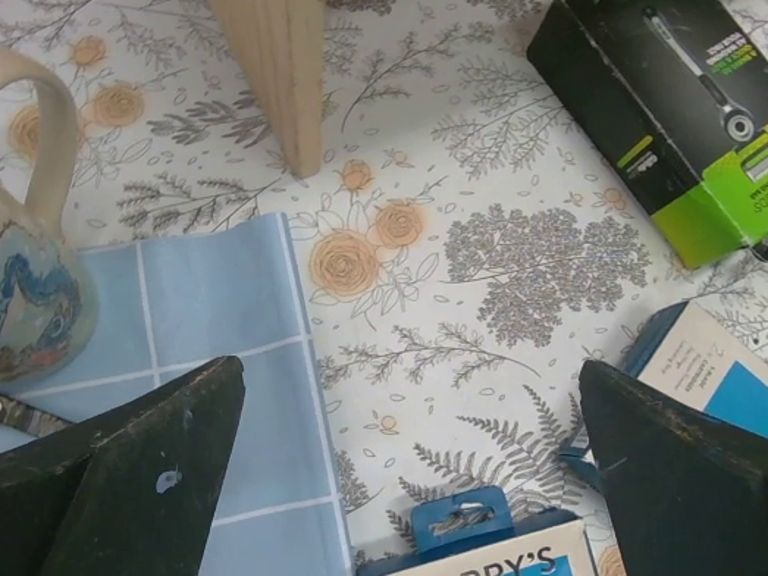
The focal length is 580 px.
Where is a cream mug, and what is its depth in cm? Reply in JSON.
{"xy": [27, 300], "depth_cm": 22.5}
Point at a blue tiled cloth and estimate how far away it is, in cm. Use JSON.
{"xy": [190, 300], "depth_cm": 30.9}
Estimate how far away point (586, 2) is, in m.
0.335
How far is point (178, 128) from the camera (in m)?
0.334
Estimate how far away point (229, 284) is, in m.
0.313
